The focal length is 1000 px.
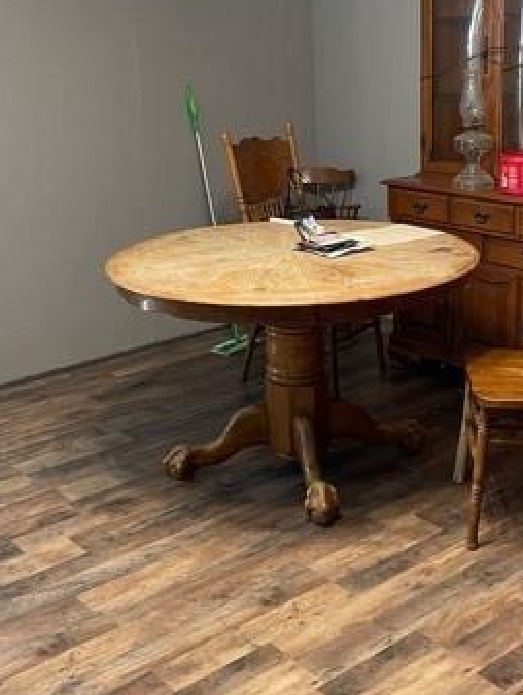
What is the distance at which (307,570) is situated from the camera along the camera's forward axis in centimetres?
281

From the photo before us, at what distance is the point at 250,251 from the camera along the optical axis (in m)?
3.24

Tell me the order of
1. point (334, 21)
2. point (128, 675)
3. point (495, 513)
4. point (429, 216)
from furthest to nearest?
point (334, 21), point (429, 216), point (495, 513), point (128, 675)

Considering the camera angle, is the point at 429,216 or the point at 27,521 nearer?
the point at 27,521

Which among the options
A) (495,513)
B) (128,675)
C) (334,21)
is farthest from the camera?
(334,21)

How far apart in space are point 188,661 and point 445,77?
102 inches

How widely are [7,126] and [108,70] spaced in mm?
533

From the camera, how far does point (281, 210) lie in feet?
14.2

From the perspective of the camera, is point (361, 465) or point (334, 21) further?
point (334, 21)

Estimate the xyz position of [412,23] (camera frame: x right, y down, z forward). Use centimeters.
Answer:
(70, -149, 447)

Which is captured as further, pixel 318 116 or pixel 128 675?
pixel 318 116

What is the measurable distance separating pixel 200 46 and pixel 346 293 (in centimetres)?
230

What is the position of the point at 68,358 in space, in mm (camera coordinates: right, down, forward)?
(-858, 45, 4498)

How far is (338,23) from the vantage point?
190 inches

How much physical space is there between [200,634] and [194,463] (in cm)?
86

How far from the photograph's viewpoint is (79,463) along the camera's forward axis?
3541 mm

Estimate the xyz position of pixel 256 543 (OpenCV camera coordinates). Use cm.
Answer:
(-1, 56, 296)

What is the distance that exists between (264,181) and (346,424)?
1263mm

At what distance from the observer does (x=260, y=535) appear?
9.86 feet

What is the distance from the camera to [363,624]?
256 centimetres

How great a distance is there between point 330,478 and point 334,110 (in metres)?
2.32

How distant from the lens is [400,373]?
14.0 feet

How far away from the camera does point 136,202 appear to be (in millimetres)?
4541
